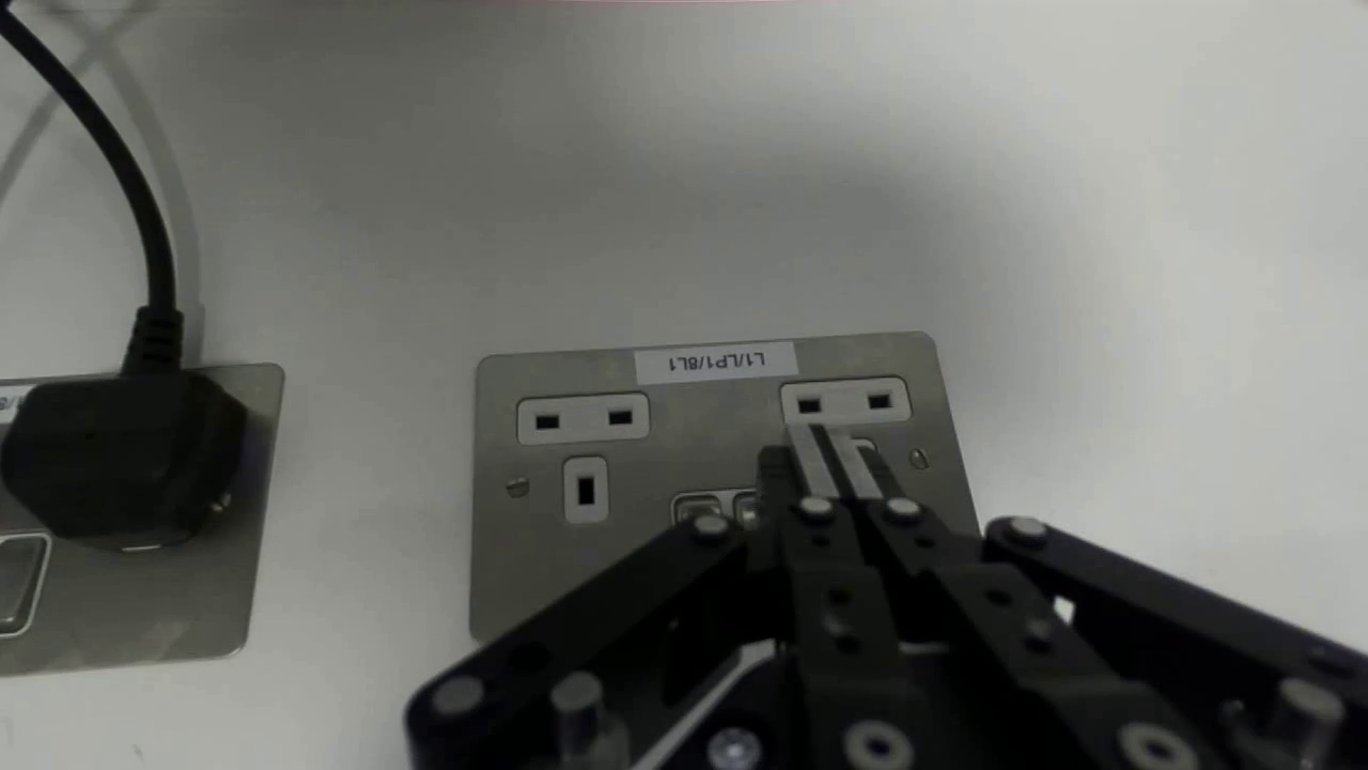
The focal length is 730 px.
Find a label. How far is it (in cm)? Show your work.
Position in the image: (752, 359)
Endpoints: (636, 368), (795, 357)
Apparent span = √((795 - 636)² + (368 - 357)²) = 159 px
Actual span ≈ 5.1 cm
Depth = focal length × actual span / apparent span = 730 × 5.1 / 159 = 23.4 cm
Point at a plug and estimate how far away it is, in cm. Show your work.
Position in the image: (121, 447)
Endpoints: (116, 378), (133, 549)
Apparent span = √((133 - 116)² + (549 - 378)²) = 172 px
Actual span ≈ 4.7 cm
Depth = focal length × actual span / apparent span = 730 × 4.7 / 172 = 19.9 cm
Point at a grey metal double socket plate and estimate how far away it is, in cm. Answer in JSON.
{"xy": [539, 554], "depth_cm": 20.8}
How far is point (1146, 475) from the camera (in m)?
0.222
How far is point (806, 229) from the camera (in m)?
0.253
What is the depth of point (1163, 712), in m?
0.075
